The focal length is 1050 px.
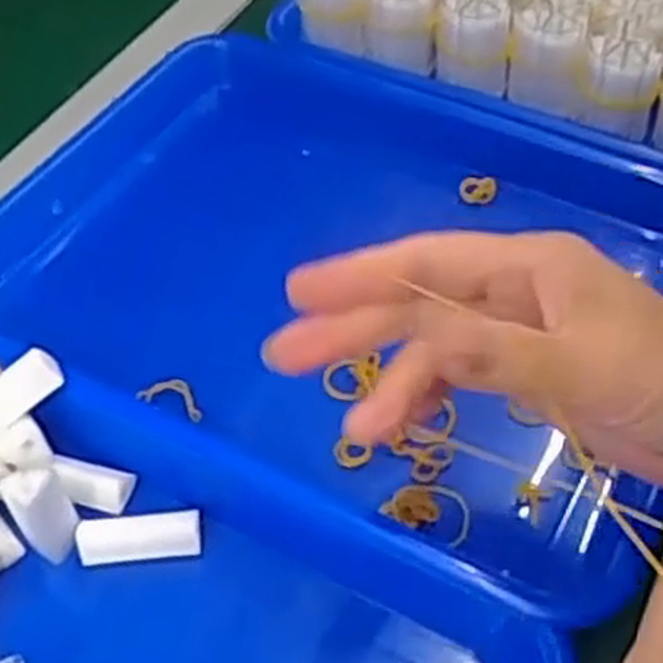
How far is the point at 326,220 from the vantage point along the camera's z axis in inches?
22.31

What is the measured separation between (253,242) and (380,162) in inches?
3.22

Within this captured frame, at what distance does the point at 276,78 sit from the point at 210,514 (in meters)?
0.27

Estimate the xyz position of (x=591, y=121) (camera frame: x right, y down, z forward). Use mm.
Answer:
(135, -109, 538)

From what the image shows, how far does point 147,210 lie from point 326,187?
0.10 meters

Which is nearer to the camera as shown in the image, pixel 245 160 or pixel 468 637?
pixel 468 637

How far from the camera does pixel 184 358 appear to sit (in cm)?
53.7

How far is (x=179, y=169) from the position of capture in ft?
1.86

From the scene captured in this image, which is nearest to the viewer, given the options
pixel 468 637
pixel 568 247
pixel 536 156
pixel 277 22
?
pixel 568 247

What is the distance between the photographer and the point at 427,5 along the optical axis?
0.55 meters

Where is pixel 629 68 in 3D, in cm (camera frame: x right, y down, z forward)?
(14.6, -12.9, 50.7)

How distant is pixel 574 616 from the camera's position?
0.36m

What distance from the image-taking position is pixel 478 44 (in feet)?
1.80

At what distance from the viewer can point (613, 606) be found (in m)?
0.36

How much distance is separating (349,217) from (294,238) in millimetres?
33

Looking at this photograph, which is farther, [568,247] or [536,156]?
[536,156]

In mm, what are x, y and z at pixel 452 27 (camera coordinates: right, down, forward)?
(63, -159, 543)

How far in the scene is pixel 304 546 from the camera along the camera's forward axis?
0.41 meters

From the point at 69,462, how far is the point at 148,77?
0.23 m

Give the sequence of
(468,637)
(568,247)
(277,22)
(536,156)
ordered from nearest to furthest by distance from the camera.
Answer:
(568,247) → (468,637) → (536,156) → (277,22)

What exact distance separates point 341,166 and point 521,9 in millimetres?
124

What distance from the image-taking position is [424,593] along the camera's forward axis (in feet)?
1.27

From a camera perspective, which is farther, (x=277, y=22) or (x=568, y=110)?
(x=277, y=22)
